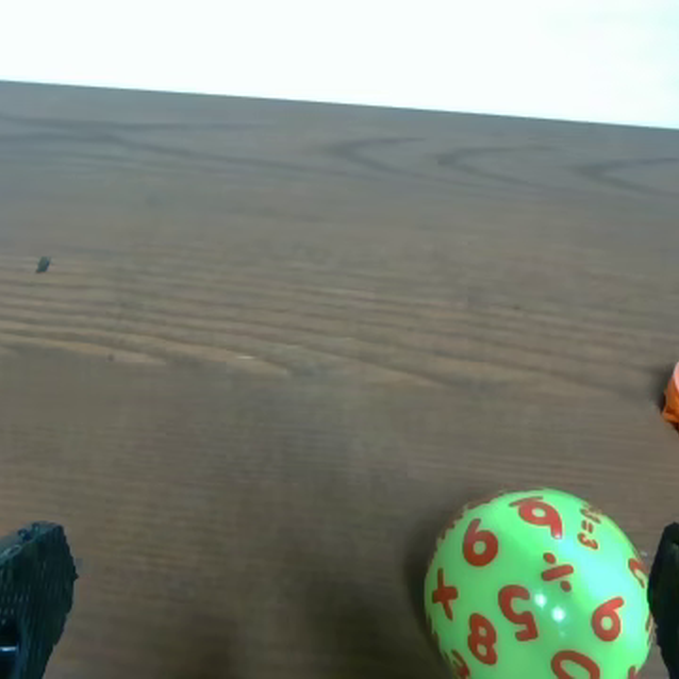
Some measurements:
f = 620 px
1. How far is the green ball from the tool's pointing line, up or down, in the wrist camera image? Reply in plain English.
0.052 m down in the tool frame.
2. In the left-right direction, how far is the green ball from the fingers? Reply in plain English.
0.049 m to the right or so.
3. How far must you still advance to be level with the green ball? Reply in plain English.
Around 0.044 m forward.
